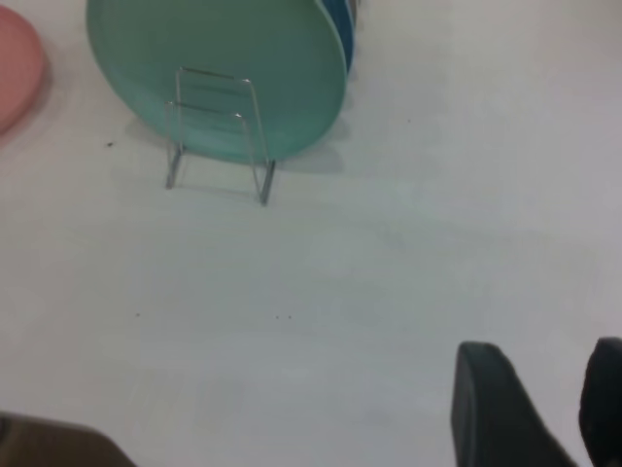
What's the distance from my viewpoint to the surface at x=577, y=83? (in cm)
60.2 cm
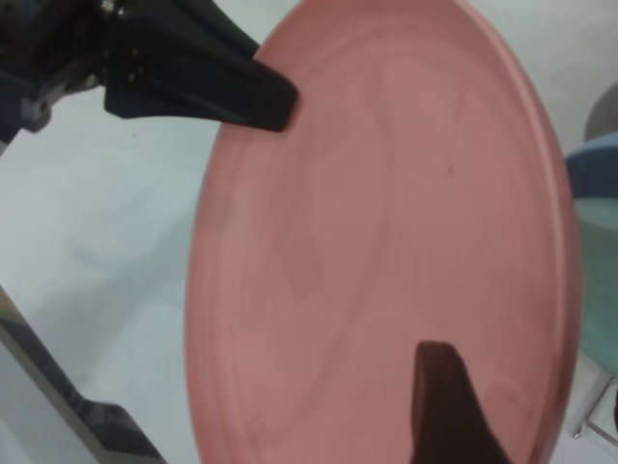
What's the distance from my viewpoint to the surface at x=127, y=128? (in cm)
68.4 cm
